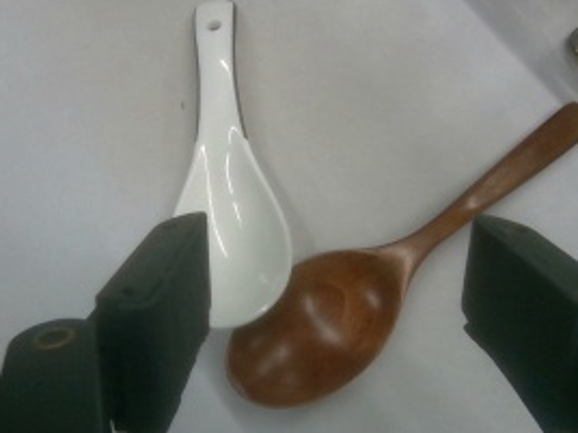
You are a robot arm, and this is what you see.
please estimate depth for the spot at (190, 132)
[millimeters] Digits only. 181
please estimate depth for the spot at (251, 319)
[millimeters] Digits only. 140
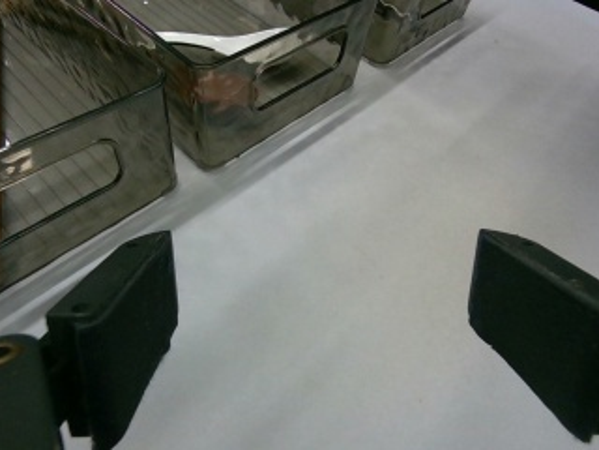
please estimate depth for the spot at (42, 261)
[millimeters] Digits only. 197
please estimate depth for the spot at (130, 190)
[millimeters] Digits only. 211
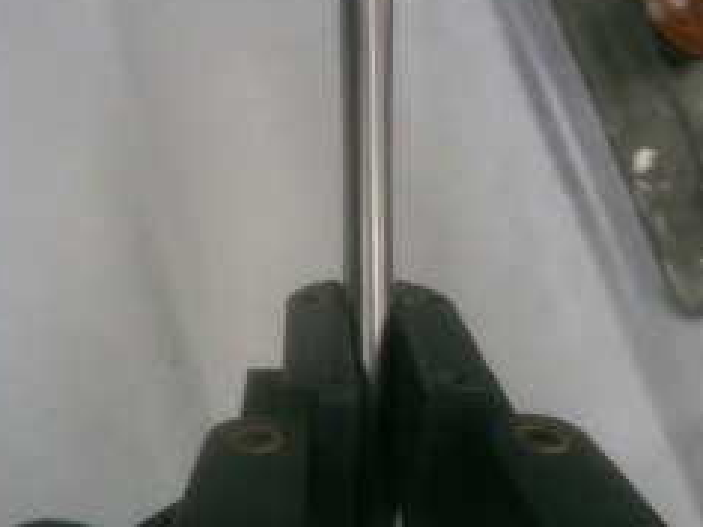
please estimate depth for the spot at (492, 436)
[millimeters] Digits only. 72
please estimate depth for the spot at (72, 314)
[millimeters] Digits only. 158
